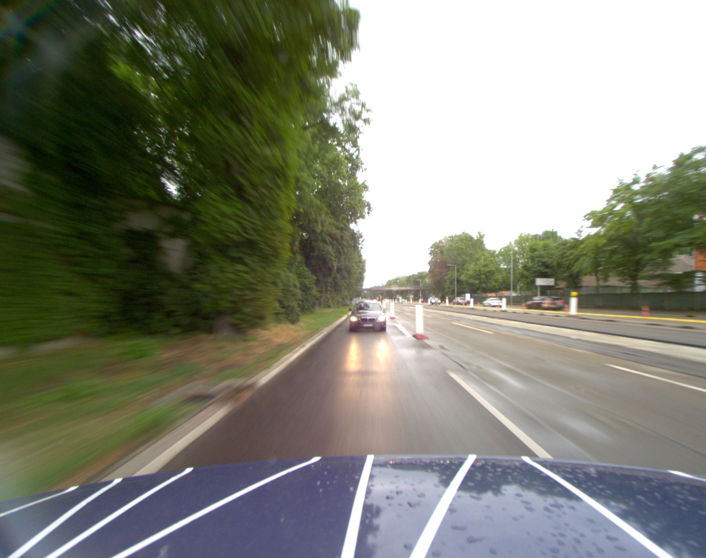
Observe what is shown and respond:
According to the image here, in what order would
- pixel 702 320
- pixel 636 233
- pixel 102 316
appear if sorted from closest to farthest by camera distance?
1. pixel 102 316
2. pixel 702 320
3. pixel 636 233

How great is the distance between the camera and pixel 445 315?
18.5m

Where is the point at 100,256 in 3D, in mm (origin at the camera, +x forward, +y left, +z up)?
(7395, 5761, 479)

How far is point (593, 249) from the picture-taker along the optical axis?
94.1ft

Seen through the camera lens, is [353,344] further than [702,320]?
No

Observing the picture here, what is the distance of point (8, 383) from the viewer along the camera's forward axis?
4576 millimetres

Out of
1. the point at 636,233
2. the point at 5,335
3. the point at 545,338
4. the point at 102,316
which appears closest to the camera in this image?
the point at 5,335

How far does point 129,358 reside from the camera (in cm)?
602

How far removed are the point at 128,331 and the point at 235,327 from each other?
3517 mm

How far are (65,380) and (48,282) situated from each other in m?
2.78

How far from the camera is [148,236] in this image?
32.2ft

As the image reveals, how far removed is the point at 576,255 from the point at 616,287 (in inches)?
256

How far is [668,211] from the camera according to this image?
77.3ft

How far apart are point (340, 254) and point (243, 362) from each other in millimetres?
24730

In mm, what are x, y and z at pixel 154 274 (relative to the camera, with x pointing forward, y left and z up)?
(9339, 5802, 85)

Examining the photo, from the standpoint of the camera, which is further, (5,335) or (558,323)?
(558,323)

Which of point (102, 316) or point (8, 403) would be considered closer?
point (8, 403)

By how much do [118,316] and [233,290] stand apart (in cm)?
413

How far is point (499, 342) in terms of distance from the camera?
27.7ft

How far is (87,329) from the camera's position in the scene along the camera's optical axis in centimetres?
744

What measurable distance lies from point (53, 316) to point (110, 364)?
1997 millimetres

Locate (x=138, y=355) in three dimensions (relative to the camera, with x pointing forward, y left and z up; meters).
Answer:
(6.13, 4.20, -1.53)

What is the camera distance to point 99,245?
729cm
